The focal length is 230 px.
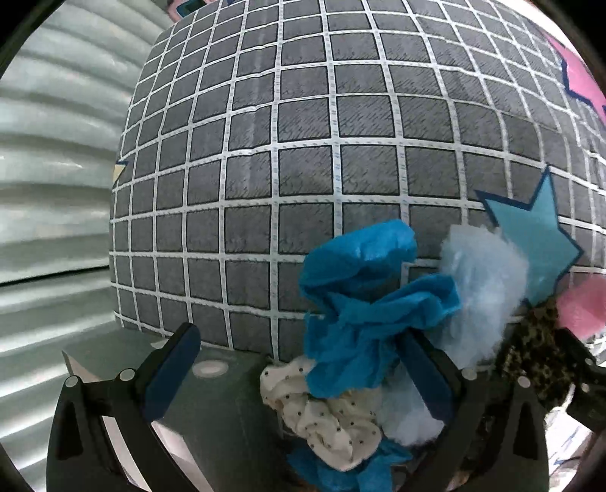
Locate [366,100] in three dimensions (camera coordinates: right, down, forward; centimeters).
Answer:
(4.8, -10.9, 12.9)

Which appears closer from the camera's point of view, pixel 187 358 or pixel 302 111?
pixel 187 358

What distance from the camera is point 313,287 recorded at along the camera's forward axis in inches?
4.29

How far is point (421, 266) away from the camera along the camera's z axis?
0.428ft

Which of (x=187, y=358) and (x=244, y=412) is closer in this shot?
(x=187, y=358)

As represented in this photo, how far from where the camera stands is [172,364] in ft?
0.25

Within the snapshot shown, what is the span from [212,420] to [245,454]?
0.168 ft

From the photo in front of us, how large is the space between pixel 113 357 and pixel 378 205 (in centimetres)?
24.4

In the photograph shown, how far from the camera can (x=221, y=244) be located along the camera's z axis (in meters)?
0.17

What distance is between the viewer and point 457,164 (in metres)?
0.12

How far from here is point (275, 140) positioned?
150 millimetres

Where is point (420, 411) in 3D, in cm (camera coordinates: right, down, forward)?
(6.7, 8.3, 9.3)

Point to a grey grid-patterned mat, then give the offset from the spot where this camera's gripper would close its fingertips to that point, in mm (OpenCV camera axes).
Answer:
(303,151), offset (4, -106, 15)

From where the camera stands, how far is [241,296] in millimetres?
167

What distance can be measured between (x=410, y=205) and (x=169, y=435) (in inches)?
7.29

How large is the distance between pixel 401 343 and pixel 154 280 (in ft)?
0.70

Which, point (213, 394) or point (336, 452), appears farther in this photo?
point (213, 394)

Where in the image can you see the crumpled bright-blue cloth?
[364, 307]

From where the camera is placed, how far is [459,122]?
111 millimetres
